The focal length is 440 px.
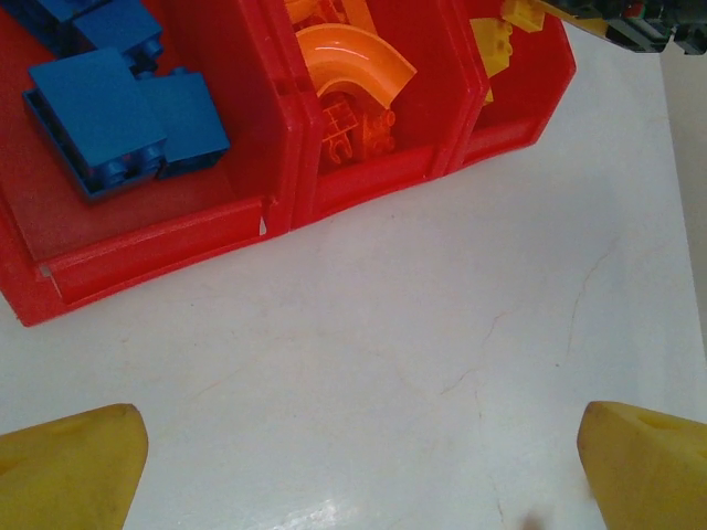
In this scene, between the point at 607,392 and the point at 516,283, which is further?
the point at 607,392

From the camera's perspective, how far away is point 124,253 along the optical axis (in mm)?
172

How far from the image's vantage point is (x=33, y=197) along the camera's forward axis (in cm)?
19.0

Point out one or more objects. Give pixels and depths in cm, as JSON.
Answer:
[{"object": "white counter", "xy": [387, 331], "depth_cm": 29.1}, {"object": "red tray", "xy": [365, 188], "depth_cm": 24.9}]

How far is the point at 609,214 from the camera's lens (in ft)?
1.56

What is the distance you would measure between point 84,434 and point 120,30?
0.601 feet

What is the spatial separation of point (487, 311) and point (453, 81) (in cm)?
18.1

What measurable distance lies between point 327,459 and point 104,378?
0.430 ft

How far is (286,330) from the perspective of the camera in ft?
0.83

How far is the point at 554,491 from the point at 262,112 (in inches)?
14.95

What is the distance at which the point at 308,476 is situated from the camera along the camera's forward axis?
248mm

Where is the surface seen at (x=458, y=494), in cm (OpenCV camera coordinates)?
(7.5, 16.4, 30.8)

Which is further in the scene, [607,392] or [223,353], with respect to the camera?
[607,392]

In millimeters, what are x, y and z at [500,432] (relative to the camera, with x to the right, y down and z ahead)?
(115, 132, 340)

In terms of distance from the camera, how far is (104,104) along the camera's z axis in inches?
6.39

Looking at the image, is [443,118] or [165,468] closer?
[165,468]

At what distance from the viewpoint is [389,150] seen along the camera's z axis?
28.9 cm

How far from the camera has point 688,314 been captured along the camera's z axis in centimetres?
56.2
